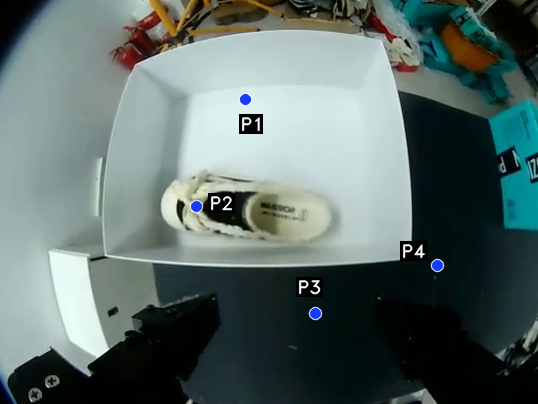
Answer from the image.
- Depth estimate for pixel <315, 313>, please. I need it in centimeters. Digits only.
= 32.2
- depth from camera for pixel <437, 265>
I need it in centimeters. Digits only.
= 30.2
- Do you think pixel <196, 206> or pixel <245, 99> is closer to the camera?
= pixel <196, 206>
